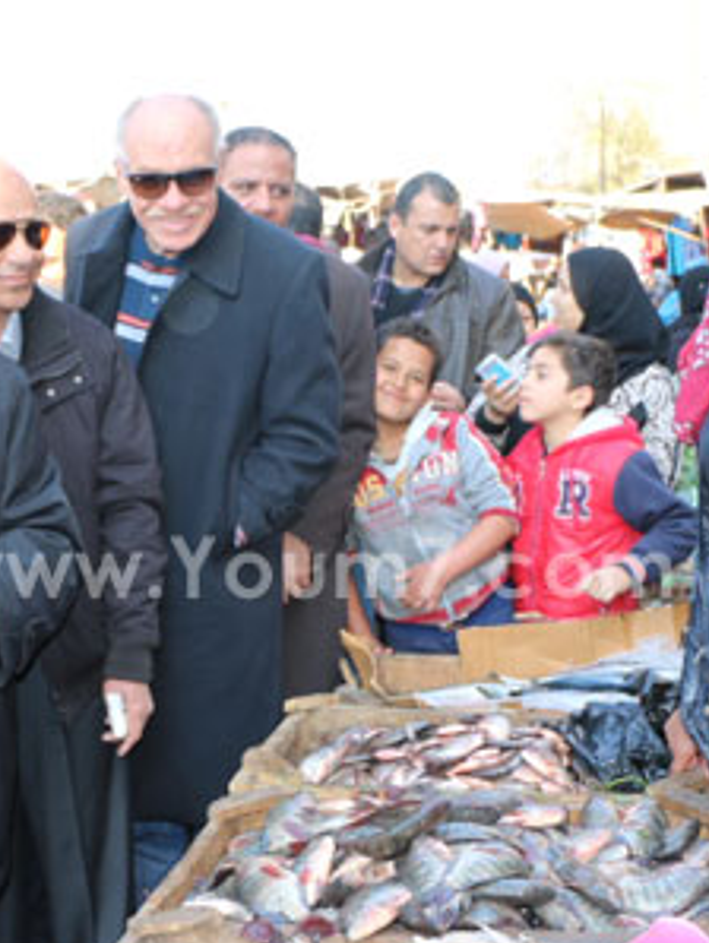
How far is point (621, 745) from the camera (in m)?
3.674
